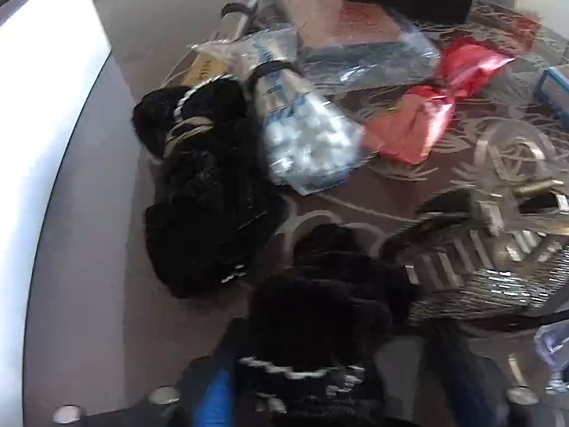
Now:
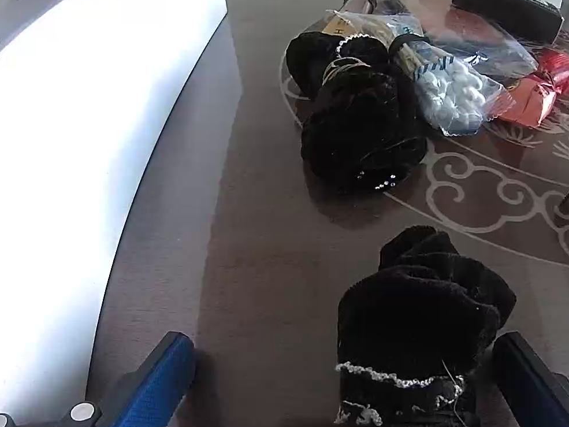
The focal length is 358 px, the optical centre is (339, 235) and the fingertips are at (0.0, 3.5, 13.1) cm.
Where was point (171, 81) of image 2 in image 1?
[51, 149]
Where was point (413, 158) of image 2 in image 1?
[258, 241]
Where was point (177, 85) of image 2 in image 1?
[58, 149]
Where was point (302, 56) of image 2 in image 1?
[146, 124]
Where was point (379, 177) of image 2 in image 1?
[225, 269]
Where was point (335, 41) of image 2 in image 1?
[175, 101]
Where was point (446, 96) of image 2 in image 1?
[297, 150]
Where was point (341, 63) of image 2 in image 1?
[178, 133]
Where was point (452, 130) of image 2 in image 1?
[313, 187]
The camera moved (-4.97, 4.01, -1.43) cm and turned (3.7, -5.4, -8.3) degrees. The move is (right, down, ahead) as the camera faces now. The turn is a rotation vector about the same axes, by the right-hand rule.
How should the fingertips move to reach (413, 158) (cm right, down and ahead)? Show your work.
In image 1: (258, 241)
Lens distortion: small
With the camera's turn undone = (258, 241) rotated by (-3.7, 5.4, 8.3) degrees = (291, 255)
Parallax in x = 291 - 413 = -122 px
Pixels from centre = 291 - 339 = -48 px
Depth = (focal length * move right - pixels from centre * move ahead) / parallax = (358 * (-4.97) - (-48) * (-1.43)) / (-122) = (-1779.26 - 68.64) / (-122) = -1847.9 / (-122) = 15.1 cm
Right of the camera = (x - centre x) * depth / focal length = (413 - 339) * 15.1 / 358 = 3.1 cm
Down from the camera = (y - centre y) * depth / focal length = (158 - 235) * 15.1 / 358 = -3.2 cm
From the fingertips = (right, down, depth) - fingertips = (3.1, -3.2, 15.1) - (0.0, 3.5, 13.1) = (3.1, -6.7, 2.0) cm
Is that point where the fingertips would close? no
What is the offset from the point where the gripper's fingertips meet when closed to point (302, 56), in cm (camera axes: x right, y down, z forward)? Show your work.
In image 1: (146, 124)
Lens distortion: too large to triangulate
Depth by eye ~ 17.1 cm
Right of the camera ~ -1.9 cm
Down from the camera ~ -9.4 cm
From the fingertips = (right, down, depth) - fingertips = (-1.9, -9.4, 17.1) - (0.0, 3.5, 13.1) = (-1.9, -12.9, 4.0) cm
Is that point where the fingertips would close? no
